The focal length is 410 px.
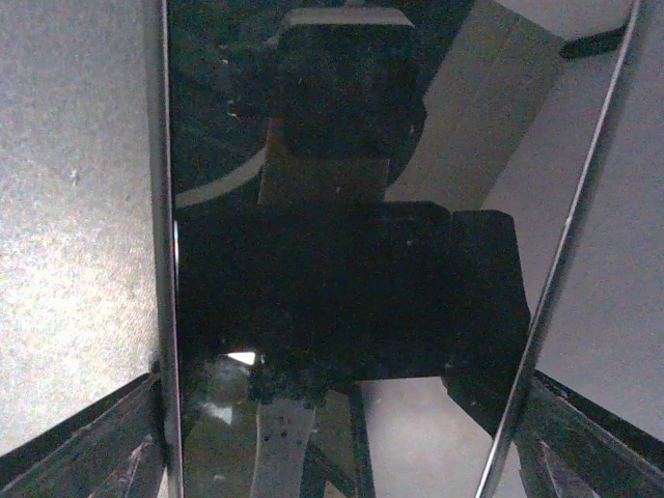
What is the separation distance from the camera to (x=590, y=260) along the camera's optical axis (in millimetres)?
87

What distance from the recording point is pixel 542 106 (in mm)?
76

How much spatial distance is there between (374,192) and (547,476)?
0.066 m

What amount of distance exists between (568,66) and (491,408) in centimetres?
7.3

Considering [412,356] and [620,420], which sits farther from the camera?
[412,356]

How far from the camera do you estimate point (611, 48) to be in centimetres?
7.4

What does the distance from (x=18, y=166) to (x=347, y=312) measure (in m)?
0.069

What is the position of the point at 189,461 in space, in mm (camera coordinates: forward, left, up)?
(89, 31, -47)

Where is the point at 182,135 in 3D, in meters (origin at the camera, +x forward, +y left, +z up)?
(0.071, 0.025, 0.020)

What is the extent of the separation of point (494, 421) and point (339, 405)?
3.7cm

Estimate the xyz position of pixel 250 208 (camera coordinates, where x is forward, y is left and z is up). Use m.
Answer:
(0.076, 0.014, 0.008)

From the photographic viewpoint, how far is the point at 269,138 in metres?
0.073

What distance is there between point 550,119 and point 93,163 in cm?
8.7

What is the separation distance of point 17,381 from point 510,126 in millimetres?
121

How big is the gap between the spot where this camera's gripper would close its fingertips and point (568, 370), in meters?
0.056

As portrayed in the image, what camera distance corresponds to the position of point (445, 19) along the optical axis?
0.069 metres

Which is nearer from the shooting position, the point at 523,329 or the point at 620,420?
the point at 620,420

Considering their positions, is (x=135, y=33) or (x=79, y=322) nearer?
(x=135, y=33)

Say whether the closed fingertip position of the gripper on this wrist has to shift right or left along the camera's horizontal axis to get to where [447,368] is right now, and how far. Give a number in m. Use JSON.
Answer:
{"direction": "right", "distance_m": 0.024}

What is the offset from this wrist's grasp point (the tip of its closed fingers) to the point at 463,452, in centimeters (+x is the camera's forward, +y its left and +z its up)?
(0.1, -3.0, -1.5)

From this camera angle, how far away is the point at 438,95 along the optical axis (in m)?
0.073

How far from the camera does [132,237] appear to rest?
81 millimetres

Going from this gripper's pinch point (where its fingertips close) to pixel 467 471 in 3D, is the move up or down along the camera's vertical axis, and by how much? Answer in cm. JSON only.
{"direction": "down", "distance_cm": 2.1}

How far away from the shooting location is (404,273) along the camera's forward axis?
0.271 ft

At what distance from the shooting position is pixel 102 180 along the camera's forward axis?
77 millimetres
